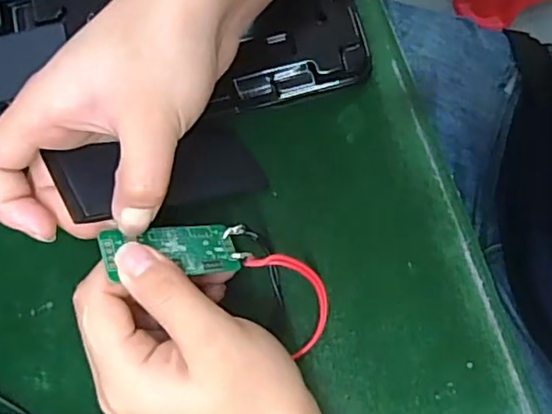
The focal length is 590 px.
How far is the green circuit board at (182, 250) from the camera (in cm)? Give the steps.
Edges: (102, 261), (243, 254)
Actual size ≈ 5.8 cm
Apparent size = sqrt((243 - 102)^2 + (261 - 254)^2) = 141 px
Depth = focal length * actual size / apparent size = 590 * 5.8 / 141 = 24.3 cm
